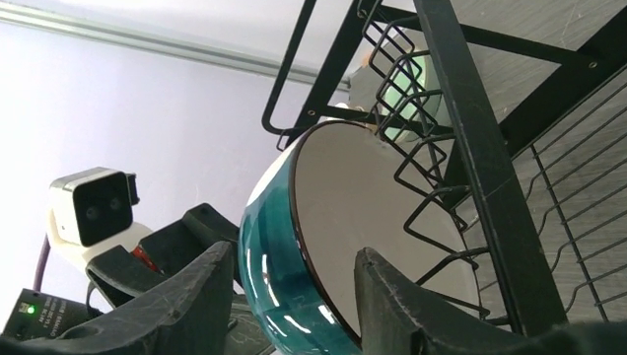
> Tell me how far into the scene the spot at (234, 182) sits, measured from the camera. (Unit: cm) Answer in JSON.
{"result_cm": 92.1}
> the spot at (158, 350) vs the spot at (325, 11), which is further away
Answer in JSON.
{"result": "spot at (325, 11)"}
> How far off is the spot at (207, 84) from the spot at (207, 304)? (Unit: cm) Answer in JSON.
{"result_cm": 88.8}
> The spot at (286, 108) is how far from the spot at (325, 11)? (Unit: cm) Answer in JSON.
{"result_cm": 27.8}
